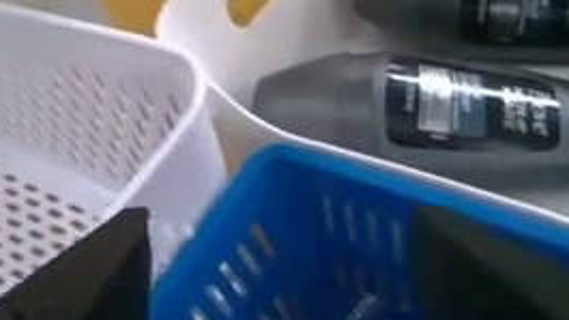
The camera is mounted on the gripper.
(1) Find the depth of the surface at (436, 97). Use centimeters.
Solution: 21.6 centimeters.
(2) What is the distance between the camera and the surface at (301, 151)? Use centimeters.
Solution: 19.0 centimeters.
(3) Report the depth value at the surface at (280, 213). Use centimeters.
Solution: 19.7 centimeters.
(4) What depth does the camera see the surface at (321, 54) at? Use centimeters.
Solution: 28.1 centimeters.
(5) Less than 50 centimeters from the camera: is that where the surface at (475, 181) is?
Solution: Yes.
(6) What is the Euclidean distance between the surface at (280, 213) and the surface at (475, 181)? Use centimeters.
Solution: 6.4 centimeters.
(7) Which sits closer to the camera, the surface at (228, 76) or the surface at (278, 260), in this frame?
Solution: The surface at (278, 260).
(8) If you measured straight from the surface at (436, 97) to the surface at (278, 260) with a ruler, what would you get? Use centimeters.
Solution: 7.0 centimeters.
